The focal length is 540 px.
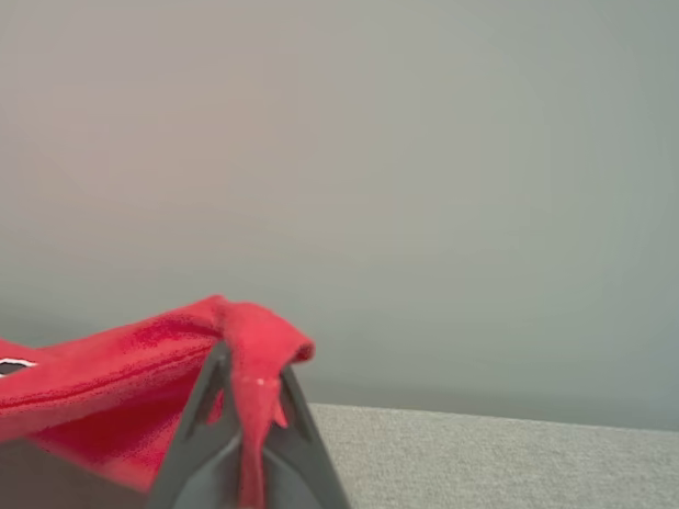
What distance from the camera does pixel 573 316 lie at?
45.4 cm

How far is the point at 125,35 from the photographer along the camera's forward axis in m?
0.315

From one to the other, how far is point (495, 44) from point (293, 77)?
114 mm

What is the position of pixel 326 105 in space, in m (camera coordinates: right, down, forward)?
(-0.010, -0.091, 0.349)

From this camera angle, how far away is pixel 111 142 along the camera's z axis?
350 mm

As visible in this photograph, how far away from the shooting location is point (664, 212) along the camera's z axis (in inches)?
15.97

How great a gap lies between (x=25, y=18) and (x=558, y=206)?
1.185 feet

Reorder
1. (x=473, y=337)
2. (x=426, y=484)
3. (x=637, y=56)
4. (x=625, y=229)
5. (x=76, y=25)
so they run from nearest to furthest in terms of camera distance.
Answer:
1. (x=426, y=484)
2. (x=76, y=25)
3. (x=637, y=56)
4. (x=625, y=229)
5. (x=473, y=337)

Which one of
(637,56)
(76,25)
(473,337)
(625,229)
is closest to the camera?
(76,25)

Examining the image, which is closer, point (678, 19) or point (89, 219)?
point (678, 19)

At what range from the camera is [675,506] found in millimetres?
256

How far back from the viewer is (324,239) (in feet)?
1.322

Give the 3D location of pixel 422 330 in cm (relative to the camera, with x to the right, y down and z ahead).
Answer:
(6.5, 6.3, 45.3)

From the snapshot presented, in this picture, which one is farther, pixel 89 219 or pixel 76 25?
pixel 89 219

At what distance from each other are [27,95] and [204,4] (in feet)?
0.429

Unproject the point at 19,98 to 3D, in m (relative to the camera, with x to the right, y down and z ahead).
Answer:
(-0.208, -0.105, 0.328)

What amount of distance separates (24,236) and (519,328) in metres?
0.397

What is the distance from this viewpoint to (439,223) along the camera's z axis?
1.313 feet

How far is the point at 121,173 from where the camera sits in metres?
0.363

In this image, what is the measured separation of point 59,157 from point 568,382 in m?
0.447

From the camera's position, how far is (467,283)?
431 millimetres

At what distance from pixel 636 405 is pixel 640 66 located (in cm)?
30.3

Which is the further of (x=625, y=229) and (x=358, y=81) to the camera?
(x=625, y=229)
